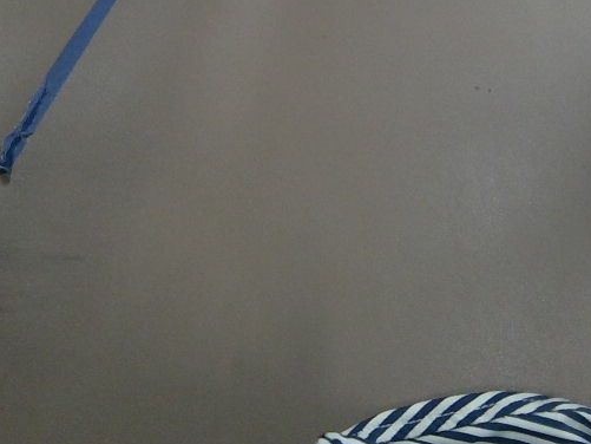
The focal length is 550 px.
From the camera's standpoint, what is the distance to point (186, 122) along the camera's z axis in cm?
26.7

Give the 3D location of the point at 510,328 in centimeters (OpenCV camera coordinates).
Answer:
(9.2, 4.6, 23.6)

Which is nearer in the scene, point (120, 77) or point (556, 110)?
point (120, 77)

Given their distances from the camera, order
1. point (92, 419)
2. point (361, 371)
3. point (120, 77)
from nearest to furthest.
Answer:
point (92, 419) < point (361, 371) < point (120, 77)

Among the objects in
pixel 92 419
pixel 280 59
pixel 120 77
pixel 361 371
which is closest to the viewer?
pixel 92 419

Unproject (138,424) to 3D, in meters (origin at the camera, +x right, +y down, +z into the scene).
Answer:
(-0.056, 0.072, 0.199)

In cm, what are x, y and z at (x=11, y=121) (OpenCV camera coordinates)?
(-13.2, -4.7, 25.4)

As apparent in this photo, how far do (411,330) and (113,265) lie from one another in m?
0.13

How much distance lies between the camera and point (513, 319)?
23.8cm

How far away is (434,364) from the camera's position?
22.4 cm

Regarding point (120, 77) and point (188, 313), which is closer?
point (188, 313)

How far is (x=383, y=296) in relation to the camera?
23.5 centimetres

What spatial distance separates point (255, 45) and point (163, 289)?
5.83 inches

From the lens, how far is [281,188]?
256 millimetres

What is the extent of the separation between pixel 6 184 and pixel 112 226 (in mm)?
50

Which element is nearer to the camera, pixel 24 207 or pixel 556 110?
pixel 24 207

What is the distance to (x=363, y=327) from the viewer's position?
227mm

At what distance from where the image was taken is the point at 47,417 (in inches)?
7.71

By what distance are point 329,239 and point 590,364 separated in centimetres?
12.3

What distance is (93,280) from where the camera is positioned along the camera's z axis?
222mm

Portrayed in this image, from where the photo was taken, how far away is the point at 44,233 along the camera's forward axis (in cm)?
22.9

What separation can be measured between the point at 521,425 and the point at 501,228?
0.09m

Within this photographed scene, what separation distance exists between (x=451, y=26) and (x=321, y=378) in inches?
8.96
